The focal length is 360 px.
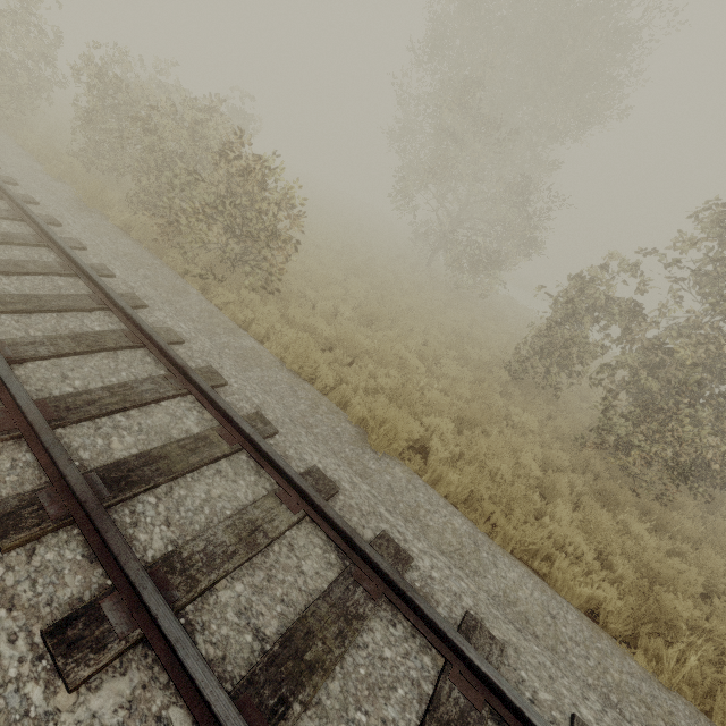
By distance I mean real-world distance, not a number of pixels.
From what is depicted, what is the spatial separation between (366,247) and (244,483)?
1843cm

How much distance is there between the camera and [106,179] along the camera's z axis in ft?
38.5

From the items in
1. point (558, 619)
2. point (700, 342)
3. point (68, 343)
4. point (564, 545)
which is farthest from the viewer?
point (700, 342)

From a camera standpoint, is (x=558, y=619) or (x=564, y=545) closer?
(x=558, y=619)

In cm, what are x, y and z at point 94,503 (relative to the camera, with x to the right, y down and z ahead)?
(-200, 104, 270)

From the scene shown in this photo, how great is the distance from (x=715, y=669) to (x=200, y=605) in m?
6.26

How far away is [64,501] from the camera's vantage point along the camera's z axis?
2777 millimetres

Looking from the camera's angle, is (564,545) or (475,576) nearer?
(475,576)

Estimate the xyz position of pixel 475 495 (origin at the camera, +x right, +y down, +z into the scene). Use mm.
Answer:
(1758, 2058, 5652)

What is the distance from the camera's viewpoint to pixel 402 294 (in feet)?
49.2

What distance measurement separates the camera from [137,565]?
247cm

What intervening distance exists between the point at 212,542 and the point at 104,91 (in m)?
13.6

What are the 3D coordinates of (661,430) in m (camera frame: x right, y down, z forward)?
(6.23, 1.41, 7.57)

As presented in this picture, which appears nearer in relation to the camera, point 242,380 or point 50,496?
point 50,496

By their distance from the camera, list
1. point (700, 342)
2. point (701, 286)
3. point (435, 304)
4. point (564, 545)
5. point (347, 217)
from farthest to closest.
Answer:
point (347, 217), point (435, 304), point (701, 286), point (700, 342), point (564, 545)

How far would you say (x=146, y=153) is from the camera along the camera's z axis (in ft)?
29.6

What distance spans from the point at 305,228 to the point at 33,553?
1701cm

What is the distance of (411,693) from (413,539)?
140cm

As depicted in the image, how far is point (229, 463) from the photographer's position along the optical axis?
380 cm

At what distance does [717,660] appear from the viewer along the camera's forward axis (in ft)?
15.4

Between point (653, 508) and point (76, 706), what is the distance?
9.16 metres

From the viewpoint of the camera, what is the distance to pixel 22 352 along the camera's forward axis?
386cm

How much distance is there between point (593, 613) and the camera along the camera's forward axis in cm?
505
